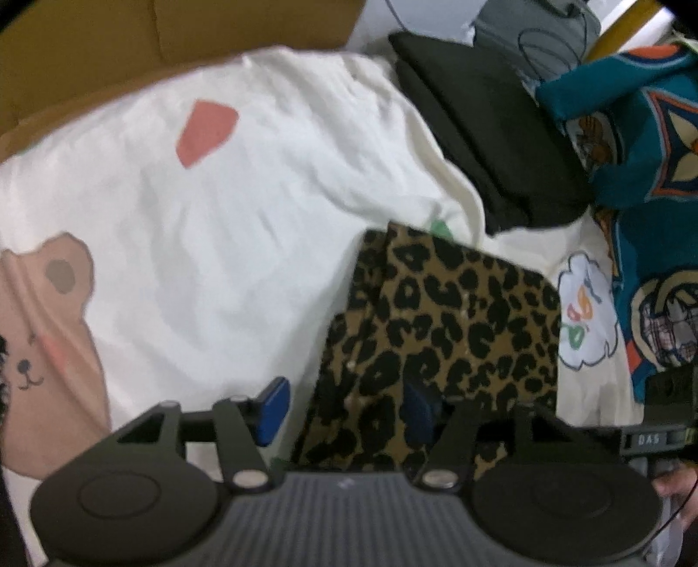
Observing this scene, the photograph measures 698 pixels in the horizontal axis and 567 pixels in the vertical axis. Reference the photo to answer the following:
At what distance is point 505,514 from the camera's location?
4.3 centimetres

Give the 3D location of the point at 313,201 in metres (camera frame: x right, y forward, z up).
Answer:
(-0.027, 0.266, 0.082)

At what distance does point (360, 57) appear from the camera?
317 mm

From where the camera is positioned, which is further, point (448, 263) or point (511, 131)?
point (511, 131)

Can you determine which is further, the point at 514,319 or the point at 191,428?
the point at 514,319

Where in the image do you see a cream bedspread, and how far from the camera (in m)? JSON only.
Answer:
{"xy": [196, 209], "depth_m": 0.238}

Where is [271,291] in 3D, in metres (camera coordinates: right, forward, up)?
(-0.055, 0.236, 0.005)

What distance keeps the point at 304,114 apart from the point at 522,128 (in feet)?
0.926

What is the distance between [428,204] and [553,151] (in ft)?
0.805

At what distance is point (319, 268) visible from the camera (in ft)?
0.822

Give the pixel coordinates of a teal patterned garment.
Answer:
(645,152)

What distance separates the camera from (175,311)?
8.16 inches

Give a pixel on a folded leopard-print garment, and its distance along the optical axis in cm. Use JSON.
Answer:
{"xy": [458, 314], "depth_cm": 22.7}

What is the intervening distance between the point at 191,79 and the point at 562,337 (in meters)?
0.492

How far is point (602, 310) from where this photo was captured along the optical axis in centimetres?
32.9

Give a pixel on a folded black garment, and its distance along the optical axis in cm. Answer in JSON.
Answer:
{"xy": [480, 130], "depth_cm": 31.1}

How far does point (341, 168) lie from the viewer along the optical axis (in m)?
0.282

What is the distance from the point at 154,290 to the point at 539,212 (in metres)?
0.378

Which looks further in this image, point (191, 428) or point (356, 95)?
point (356, 95)

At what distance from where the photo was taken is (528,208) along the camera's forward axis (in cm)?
30.3

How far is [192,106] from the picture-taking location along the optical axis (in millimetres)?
255
